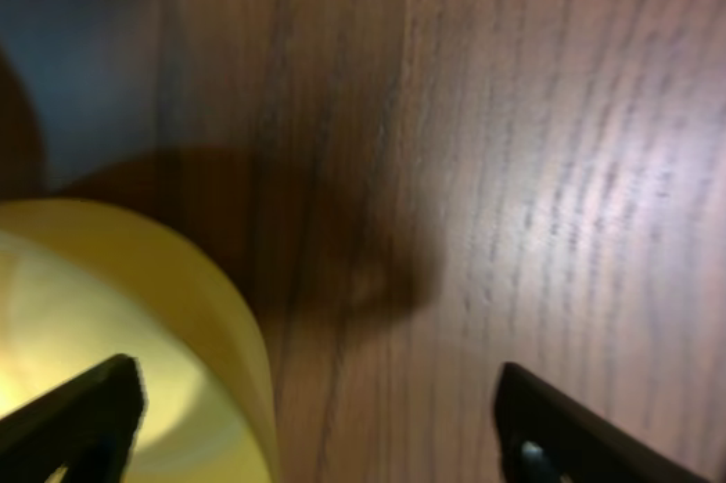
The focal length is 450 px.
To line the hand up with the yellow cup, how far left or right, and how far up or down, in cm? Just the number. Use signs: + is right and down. (-7.7, -0.7)
